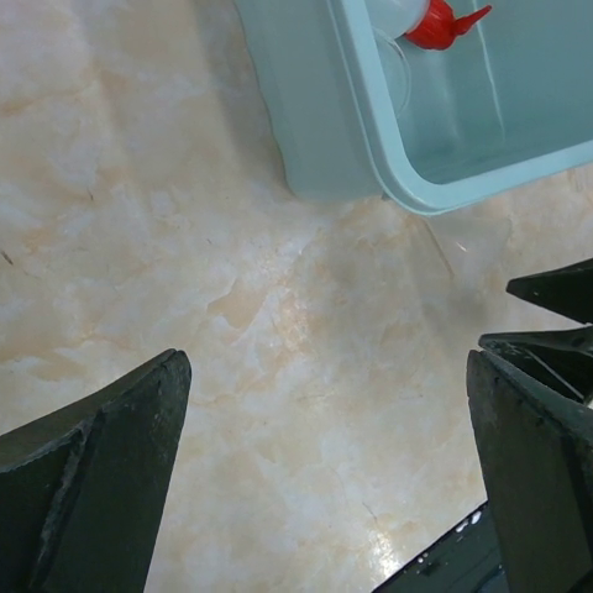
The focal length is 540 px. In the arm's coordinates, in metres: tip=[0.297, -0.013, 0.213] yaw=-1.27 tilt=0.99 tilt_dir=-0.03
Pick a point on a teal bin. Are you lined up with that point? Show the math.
Teal bin: at (523, 104)
Spot straight below the gripper: (184, 340)
Error right in the picture: about 0.234 m
Error up in the picture: about 0.173 m
Picture right, in the arm's axes = (cos(yaw), sin(yaw)) = (cos(-1.27), sin(-1.27)) = (0.296, -0.955)
Picture up, in the arm's axes = (-sin(yaw), cos(yaw)) = (0.955, 0.296)
Move = error right * picture right + error up * picture up = 0.234 * (0.296, -0.955) + 0.173 * (0.955, 0.296) = (0.234, -0.172) m
Target = tip + move = (0.297, -0.013) + (0.234, -0.172) = (0.531, -0.185) m
Distance to move = sqrt(0.234^2 + (-0.172)^2) = 0.290 m
Lined up (within 0.02 m)? 0.290 >= 0.02, so no
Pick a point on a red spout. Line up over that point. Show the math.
Red spout: at (439, 27)
Spot straight below the gripper: (184, 340)
Error right in the picture: about 0.168 m
Error up in the picture: about 0.222 m
Picture right, in the arm's axes = (cos(yaw), sin(yaw)) = (cos(-1.27), sin(-1.27)) = (0.296, -0.955)
Picture up, in the arm's axes = (-sin(yaw), cos(yaw)) = (0.955, 0.296)
Move = error right * picture right + error up * picture up = 0.168 * (0.296, -0.955) + 0.222 * (0.955, 0.296) = (0.262, -0.095) m
Target = tip + move = (0.297, -0.013) + (0.262, -0.095) = (0.559, -0.108) m
Distance to move = sqrt(0.262^2 + (-0.095)^2) = 0.279 m
Lined up before moving (within 0.02 m)? 0.279 >= 0.02, so no
